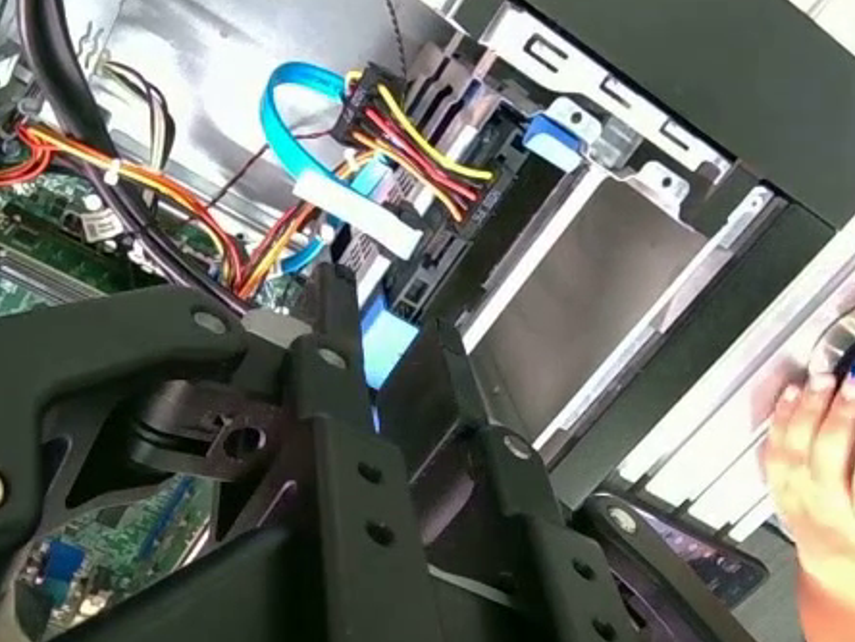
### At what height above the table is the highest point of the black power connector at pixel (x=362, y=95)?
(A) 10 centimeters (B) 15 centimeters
(B)

